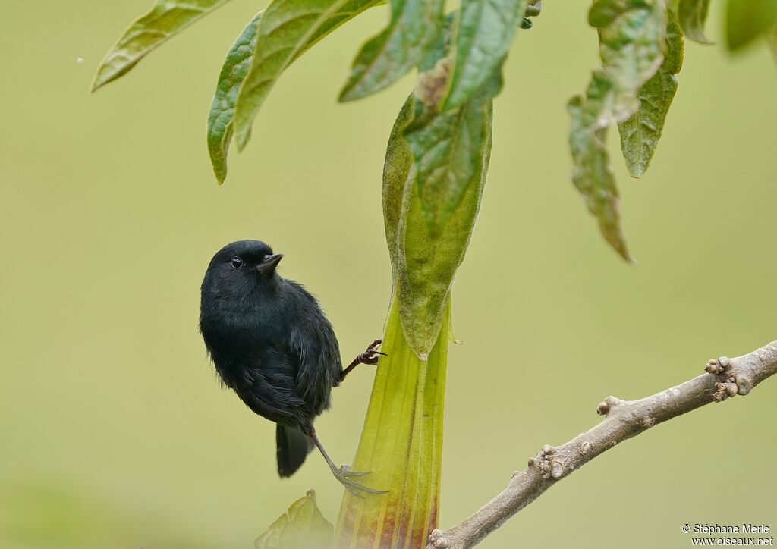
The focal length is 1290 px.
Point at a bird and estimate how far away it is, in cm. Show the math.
Position in the image: (274, 349)
Endpoints: (225, 247), (360, 496)
Size in the image = √((360 − 225)² + (496 − 247)²) = 283 px
True size ≈ 10.5 cm
Distance from the camera = focal length × true size ÷ size in the image = 1290 × 10.5 ÷ 283 = 47.9 cm
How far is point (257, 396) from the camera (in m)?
0.47
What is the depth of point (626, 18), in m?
0.28
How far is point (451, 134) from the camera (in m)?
0.28
